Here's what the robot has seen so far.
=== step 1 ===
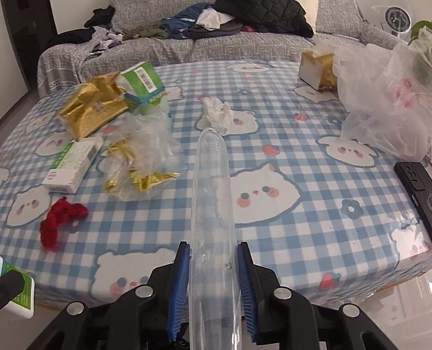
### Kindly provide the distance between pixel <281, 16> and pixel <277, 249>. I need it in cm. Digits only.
134.1

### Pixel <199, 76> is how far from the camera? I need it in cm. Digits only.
51.4

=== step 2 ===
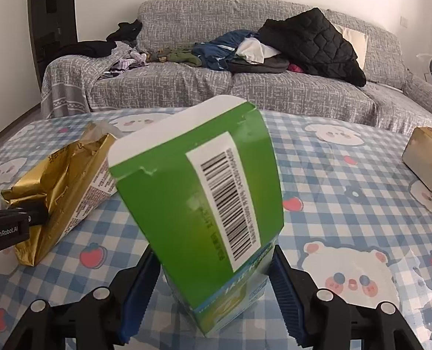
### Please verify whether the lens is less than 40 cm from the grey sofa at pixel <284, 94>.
no

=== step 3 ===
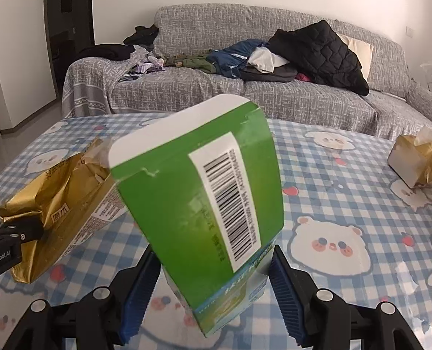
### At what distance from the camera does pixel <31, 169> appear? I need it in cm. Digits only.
32.8

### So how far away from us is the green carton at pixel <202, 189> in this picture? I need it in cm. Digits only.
6.8

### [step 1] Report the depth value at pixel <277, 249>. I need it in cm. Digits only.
21.2

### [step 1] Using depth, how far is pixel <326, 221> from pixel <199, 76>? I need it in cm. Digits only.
43.6

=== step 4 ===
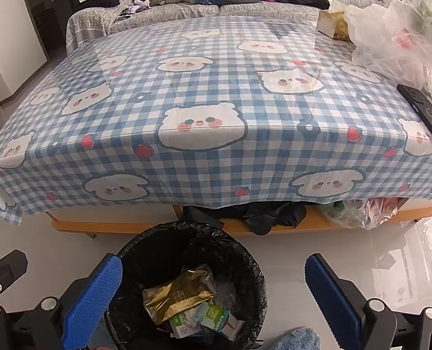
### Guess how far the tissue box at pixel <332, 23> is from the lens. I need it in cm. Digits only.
45.5

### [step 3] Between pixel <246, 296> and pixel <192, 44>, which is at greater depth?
pixel <192, 44>

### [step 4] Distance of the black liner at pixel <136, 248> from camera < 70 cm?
yes

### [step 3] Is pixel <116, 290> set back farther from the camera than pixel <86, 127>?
no

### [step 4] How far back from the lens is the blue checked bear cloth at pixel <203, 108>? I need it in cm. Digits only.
27.7

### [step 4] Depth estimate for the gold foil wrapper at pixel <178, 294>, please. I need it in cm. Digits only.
42.4

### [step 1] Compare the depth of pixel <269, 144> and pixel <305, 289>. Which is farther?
pixel <269, 144>

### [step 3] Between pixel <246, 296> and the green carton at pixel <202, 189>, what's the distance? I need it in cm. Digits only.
7.4

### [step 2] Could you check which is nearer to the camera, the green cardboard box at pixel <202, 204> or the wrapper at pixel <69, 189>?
green cardboard box

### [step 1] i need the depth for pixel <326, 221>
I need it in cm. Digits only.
23.0

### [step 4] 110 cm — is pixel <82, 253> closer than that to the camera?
yes

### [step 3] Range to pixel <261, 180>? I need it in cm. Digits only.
8.1

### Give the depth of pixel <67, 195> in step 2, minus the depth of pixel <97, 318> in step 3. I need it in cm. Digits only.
11.0

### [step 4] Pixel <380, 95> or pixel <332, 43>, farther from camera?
pixel <332, 43>

